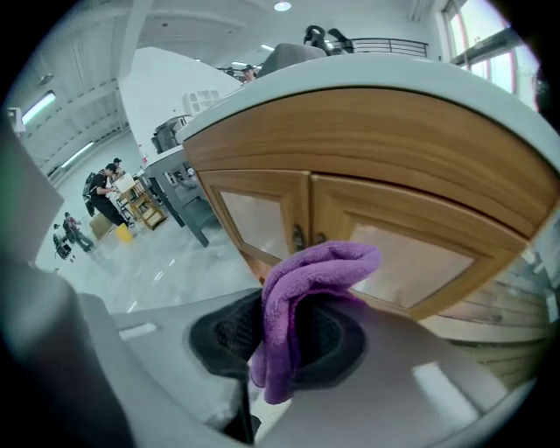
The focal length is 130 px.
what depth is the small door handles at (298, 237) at roughly 20.6 centimeters
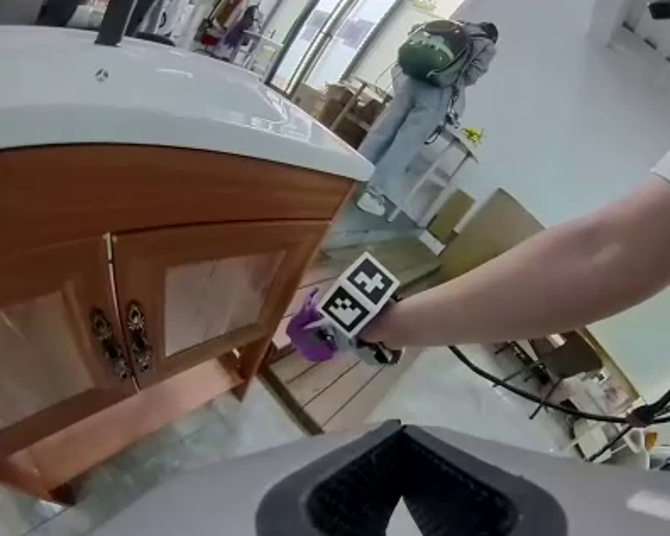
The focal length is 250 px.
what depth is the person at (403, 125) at roughly 146.1 centimeters
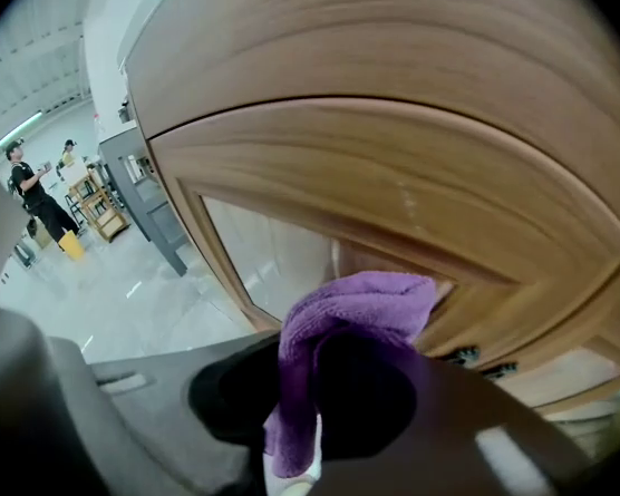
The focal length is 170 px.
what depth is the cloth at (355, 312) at roughly 7.6 centimeters
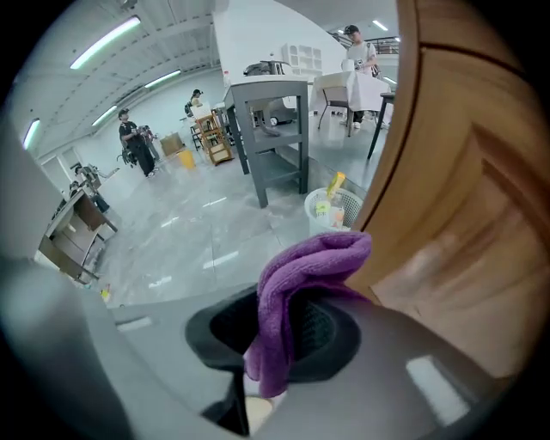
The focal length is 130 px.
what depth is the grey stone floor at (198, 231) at roughly 89.3 centimeters
